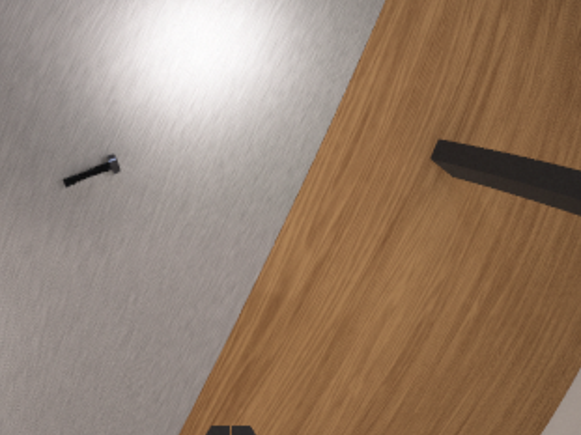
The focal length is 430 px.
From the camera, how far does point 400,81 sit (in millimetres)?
1425

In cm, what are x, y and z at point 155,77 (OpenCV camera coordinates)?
(-10.0, -10.8, 30.7)

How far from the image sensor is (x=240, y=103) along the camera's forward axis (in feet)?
1.133

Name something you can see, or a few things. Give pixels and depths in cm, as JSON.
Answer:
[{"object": "bolt", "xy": [96, 170], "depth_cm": 29.4}]

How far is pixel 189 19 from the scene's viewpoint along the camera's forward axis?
30.7cm

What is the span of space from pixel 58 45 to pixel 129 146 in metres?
0.095

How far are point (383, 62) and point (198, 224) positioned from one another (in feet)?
3.966

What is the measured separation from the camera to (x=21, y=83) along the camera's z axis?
259mm

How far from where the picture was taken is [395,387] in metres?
1.881

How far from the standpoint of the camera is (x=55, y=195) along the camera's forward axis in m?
0.292

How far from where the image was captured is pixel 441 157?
1.532m

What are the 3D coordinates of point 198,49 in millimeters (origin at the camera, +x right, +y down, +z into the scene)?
(-69, -132, 317)

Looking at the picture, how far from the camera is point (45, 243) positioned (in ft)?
0.974

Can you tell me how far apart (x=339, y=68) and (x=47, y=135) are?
25.6cm
